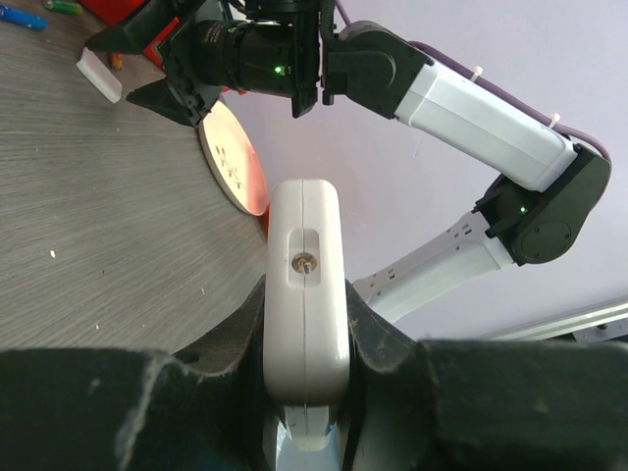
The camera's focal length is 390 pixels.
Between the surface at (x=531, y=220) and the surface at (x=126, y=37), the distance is 40.6 cm.
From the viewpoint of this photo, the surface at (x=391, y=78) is 29.9 cm away.
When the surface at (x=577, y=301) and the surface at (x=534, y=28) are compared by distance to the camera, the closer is the surface at (x=534, y=28).
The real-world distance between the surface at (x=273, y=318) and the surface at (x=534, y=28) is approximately 81.0 cm.
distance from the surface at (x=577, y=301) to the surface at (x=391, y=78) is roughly 72.6 cm
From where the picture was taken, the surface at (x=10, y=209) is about 25.3 cm away.
